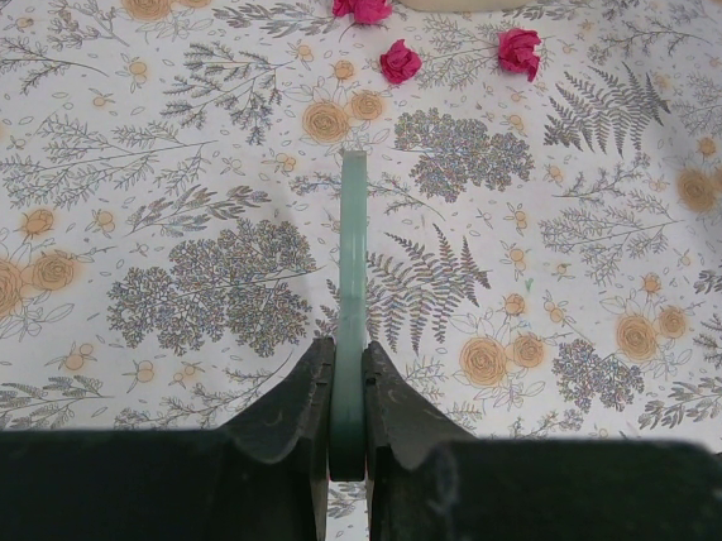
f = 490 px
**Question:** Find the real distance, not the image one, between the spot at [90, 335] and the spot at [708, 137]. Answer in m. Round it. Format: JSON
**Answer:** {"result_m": 0.60}

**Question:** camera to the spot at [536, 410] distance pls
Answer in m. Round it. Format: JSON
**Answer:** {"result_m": 0.39}

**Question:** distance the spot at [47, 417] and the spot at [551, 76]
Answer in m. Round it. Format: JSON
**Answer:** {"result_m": 0.52}

